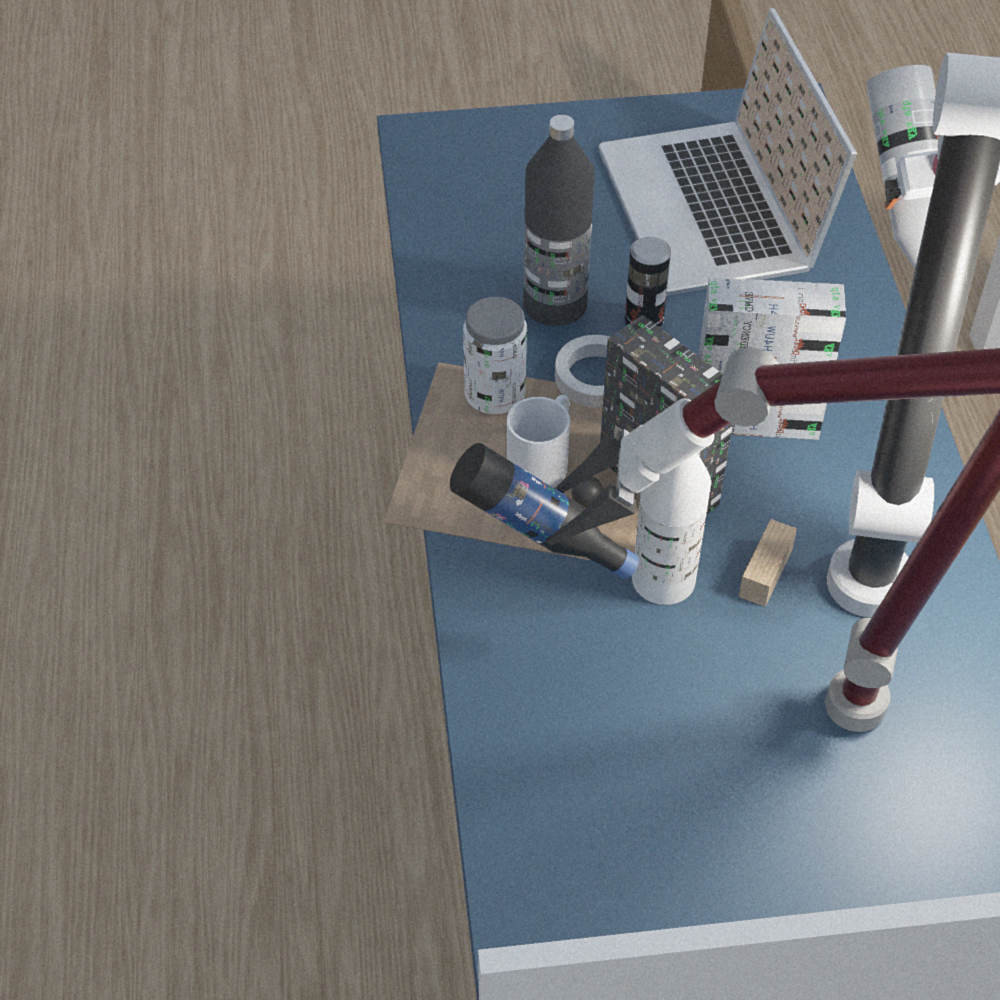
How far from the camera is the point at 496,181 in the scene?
2.519 metres

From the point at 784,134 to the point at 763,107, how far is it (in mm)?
80

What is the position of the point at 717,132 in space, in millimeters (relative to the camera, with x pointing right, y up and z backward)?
(325, 549, -2571)

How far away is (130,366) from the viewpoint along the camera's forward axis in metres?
3.430

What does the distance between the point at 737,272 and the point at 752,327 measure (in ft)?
1.123

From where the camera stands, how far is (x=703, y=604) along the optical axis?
2.046 metres

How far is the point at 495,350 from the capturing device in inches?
83.97

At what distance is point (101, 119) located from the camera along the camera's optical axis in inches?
153.92

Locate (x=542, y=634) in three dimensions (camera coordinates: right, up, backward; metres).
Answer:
(0.050, -0.158, -2.018)

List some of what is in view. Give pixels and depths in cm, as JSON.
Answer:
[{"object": "bottle", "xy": [671, 533], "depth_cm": 193.6}]

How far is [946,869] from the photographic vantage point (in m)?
1.831

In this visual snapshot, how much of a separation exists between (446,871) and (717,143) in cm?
120.7

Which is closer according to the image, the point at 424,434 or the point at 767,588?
the point at 767,588

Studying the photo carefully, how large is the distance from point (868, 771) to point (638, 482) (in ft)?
1.461

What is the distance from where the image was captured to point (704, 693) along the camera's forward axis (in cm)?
196.8

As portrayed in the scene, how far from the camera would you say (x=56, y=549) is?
3.143 metres

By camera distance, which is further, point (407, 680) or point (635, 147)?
point (407, 680)
